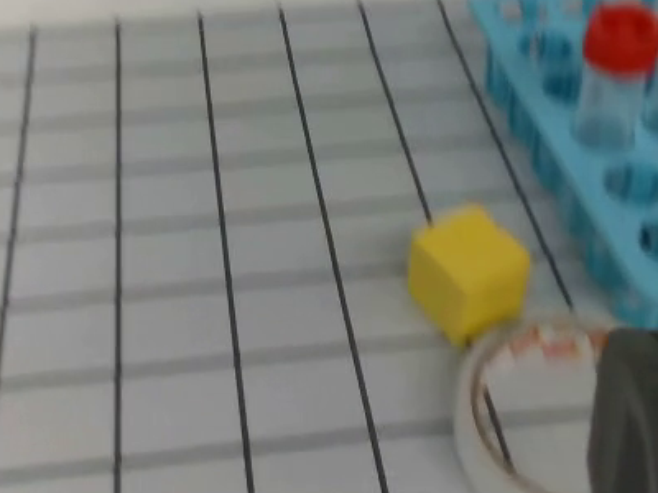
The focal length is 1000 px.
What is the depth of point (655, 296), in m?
0.385
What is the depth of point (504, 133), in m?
0.548
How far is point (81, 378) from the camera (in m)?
0.419
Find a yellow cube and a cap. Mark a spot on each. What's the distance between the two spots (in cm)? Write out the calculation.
Yellow cube: pixel (469, 268), depth ≈ 41.5 cm
Cap: pixel (624, 33), depth ≈ 41.7 cm
Gap in the image plane ≈ 11.7 cm
Depth gap = 41.7 − 41.5 = 0.2 cm
Total distance = √(gap in the image plane² + depth gap²) = √(11.7² + 0.2²) = 11.7 cm
